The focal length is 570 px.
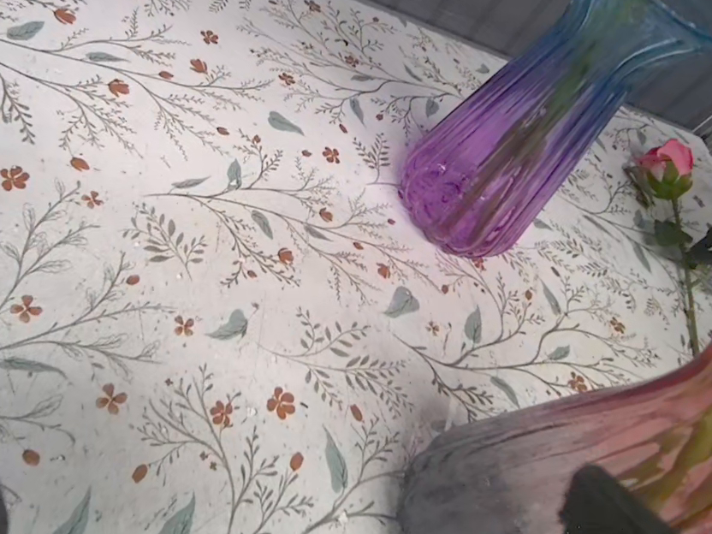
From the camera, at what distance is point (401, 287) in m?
0.427

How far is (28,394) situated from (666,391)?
273 mm

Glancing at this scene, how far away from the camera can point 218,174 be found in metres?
0.393

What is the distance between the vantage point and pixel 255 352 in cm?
34.3

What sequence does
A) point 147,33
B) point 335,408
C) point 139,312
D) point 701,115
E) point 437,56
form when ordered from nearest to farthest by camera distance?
point 139,312, point 335,408, point 147,33, point 437,56, point 701,115

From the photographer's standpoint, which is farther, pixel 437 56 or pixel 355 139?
pixel 437 56

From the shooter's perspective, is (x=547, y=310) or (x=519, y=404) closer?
(x=519, y=404)

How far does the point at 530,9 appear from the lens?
2.318 feet

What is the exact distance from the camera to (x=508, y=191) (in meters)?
0.416

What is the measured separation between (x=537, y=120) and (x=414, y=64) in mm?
245

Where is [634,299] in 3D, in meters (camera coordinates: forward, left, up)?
(0.565, -0.246, -0.021)

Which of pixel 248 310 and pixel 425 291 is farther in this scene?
pixel 425 291

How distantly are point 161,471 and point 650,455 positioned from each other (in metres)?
0.210

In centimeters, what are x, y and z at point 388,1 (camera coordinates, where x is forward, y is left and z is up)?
(67.0, -3.8, 30.1)

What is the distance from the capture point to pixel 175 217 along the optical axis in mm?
357

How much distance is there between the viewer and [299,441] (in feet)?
1.088

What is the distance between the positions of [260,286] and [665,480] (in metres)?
0.222

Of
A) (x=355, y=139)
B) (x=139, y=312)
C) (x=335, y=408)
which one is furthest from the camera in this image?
(x=355, y=139)

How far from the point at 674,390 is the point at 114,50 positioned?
1.279 feet

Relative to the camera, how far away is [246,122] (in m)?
0.431

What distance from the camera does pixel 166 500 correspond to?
0.925 feet

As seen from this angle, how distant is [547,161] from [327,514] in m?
0.246

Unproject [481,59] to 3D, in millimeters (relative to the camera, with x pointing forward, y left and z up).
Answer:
(671, -144, 229)
